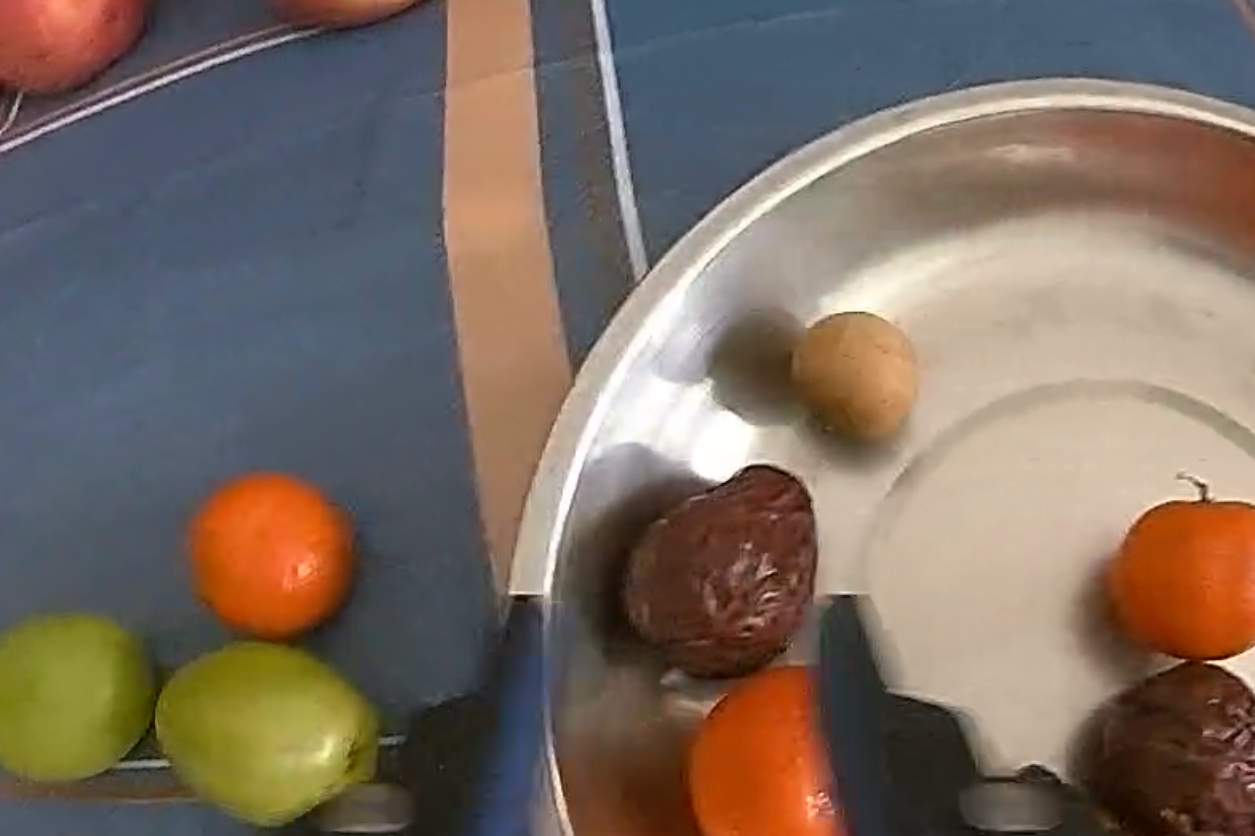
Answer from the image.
Query: If you nudge a selection box from the small round tan fruit at [851, 360] to the small orange fruit at [274, 555] on this image using arrow keys, do you press left or right?
Result: Left.
Query: If this photo were printed as a transparency, would the small round tan fruit at [851, 360] appear on the right or left when viewed face-down?
Result: Left.
Query: If you read the image row by row starting at the top edge, which of the small orange fruit at [274, 555] or the small round tan fruit at [851, 360] comes up first?
Result: The small round tan fruit.
Query: If a printed copy of the photo were rotated by 180 degrees twice, where would the small orange fruit at [274, 555] be, left or right?
Result: Left.
